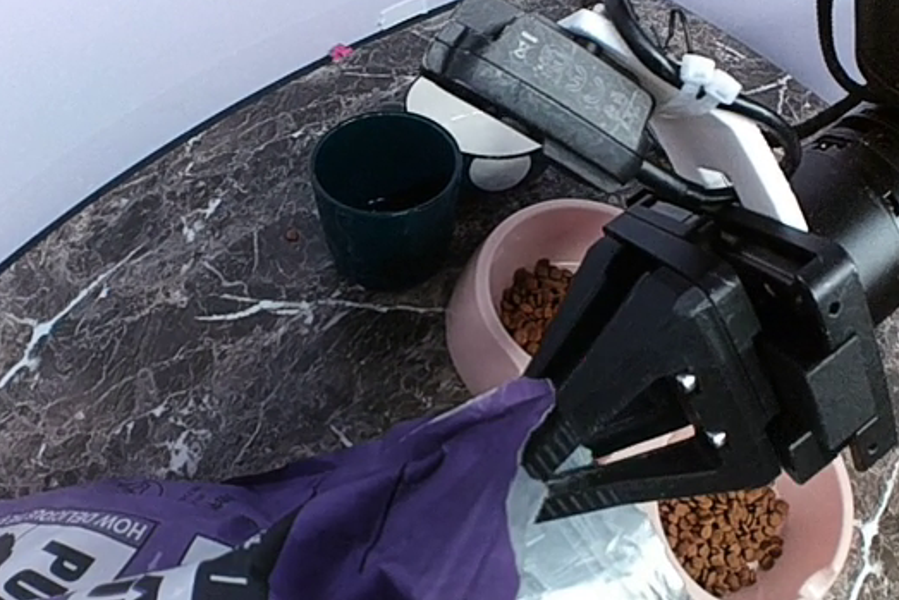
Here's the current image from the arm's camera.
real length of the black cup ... 4.5 in.
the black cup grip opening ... 3.1 in.
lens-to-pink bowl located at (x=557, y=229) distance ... 14.6 in.
